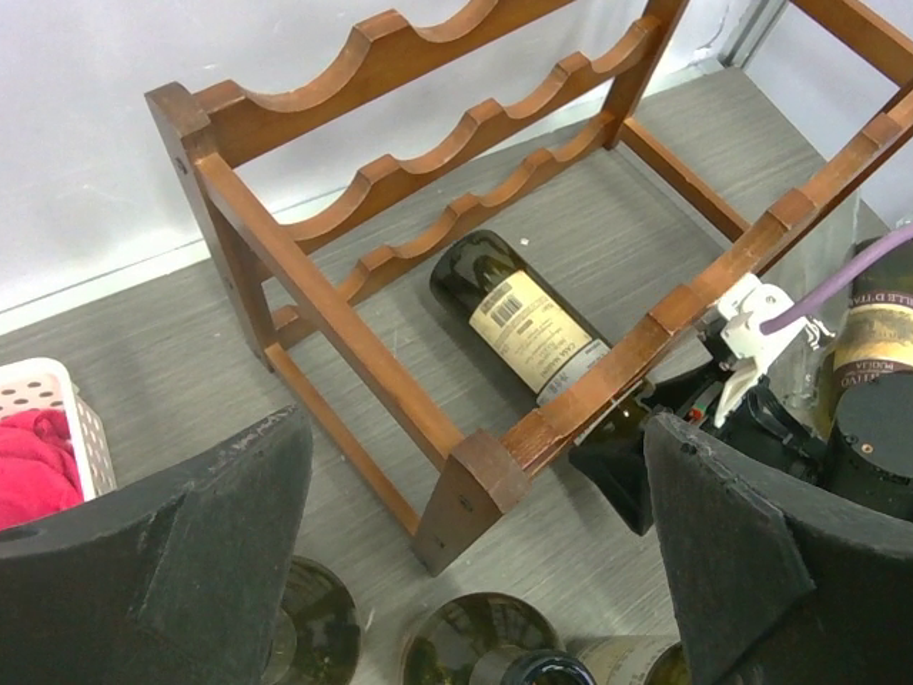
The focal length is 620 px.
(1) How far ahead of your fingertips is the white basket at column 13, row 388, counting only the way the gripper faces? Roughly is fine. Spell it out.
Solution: fifteen centimetres
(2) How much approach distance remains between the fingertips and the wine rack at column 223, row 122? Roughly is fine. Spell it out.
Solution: eighteen centimetres
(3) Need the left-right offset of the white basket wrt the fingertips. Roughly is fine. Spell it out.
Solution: left thirty centimetres
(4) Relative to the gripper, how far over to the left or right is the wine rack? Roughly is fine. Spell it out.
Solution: left twelve centimetres
